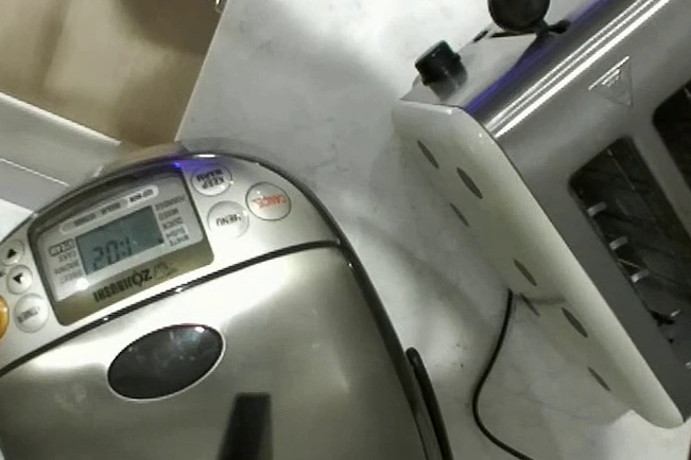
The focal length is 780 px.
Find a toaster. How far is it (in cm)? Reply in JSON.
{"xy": [593, 128], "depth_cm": 39.9}
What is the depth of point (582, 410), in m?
0.675
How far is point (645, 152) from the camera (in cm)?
40.8
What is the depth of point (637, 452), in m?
0.698
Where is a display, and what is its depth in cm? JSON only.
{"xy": [131, 234], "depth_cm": 39.6}
